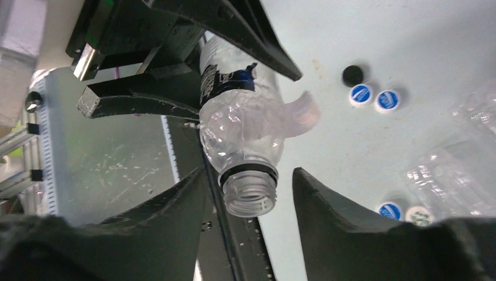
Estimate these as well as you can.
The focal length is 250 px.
Operator: If the picture were gradually cropped from its left side, which of the bottle at (241, 112) or the white cap at (388, 99) would survive longer?
Robot: The white cap.
Operator: The gripper is over the bottle at (241, 112) and must go to the white cap at (388, 99). Which way across the image should it move, left or right?
Robot: Right.
Operator: Is the claim 'the black cap at (352, 73) is nearer the camera than the bottle at (241, 112)' false?
Robot: Yes.
